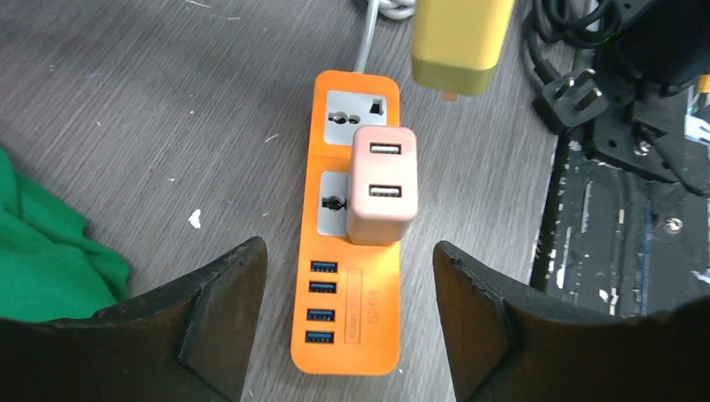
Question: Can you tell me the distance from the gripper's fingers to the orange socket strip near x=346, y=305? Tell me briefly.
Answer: Measured from the fingertips, the orange socket strip near x=346, y=305 is 3.2 centimeters away.

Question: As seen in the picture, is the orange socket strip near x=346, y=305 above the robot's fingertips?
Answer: No.

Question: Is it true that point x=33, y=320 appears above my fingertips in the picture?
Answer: No.

